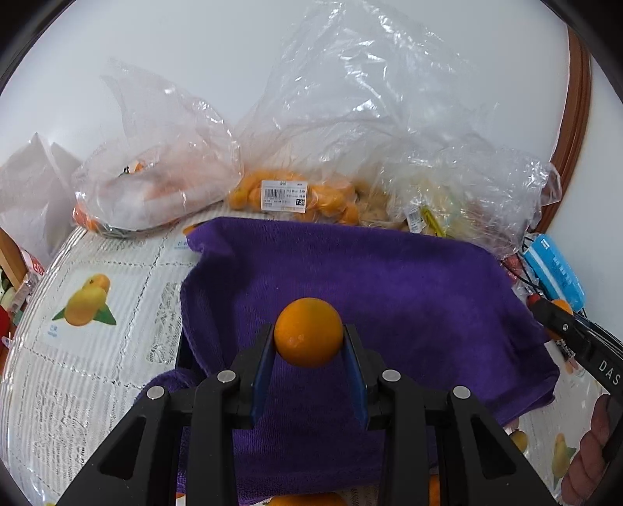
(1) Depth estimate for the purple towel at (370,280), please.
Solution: 0.227 meters
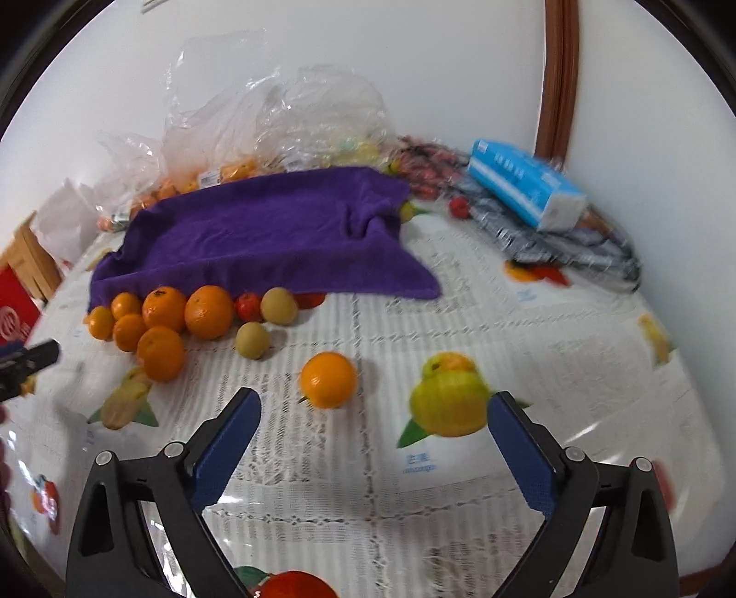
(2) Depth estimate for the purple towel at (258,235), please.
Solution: 0.290 meters
